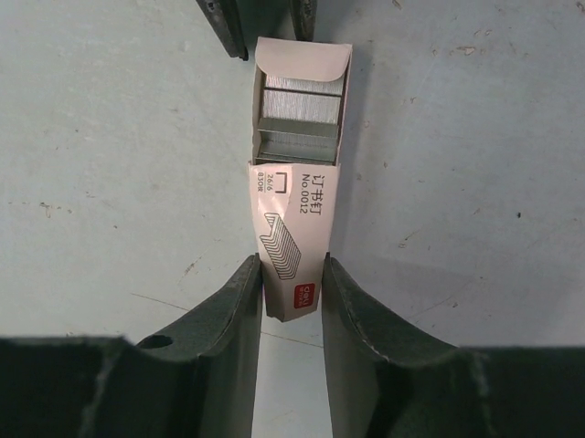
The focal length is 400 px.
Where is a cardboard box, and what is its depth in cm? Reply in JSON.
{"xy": [302, 72], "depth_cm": 12.2}
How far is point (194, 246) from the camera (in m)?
0.157
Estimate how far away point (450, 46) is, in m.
0.134
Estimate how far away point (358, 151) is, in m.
0.146
